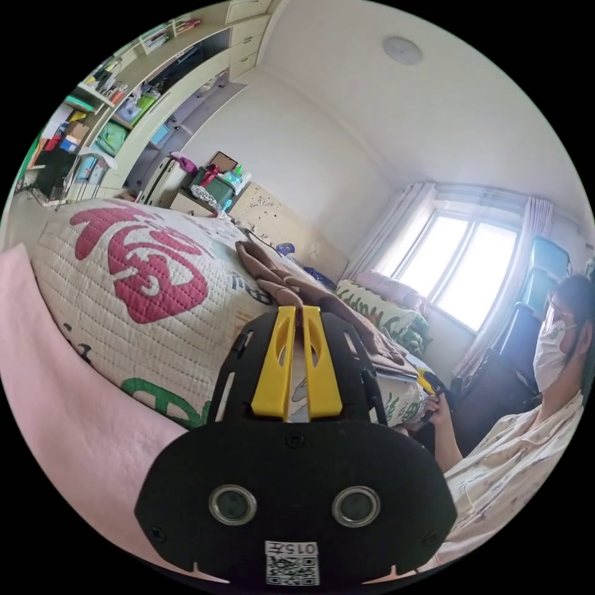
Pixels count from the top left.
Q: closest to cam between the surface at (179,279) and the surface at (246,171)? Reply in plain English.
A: From the camera's viewpoint, the closer of the surface at (179,279) and the surface at (246,171) is the surface at (179,279).
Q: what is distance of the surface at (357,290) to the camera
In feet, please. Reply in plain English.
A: Measured from the camera, the surface at (357,290) is 9.0 ft away.
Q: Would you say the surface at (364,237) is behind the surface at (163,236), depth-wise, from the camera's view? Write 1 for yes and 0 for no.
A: 1
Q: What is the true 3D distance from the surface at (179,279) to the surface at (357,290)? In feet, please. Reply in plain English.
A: Going straight from the surface at (179,279) to the surface at (357,290) covers 9.0 ft.
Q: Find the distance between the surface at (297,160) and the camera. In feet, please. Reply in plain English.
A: The camera sees the surface at (297,160) at a depth of 10.3 ft.
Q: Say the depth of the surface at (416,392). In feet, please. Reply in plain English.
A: The distance from the camera to the surface at (416,392) is 2.4 ft.
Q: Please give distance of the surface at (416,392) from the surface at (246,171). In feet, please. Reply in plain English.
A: The actual distance between the surface at (416,392) and the surface at (246,171) is close to 13.7 ft.
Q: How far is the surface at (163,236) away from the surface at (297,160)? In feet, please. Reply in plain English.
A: The vector from the surface at (163,236) to the surface at (297,160) has a length of 13.9 ft.
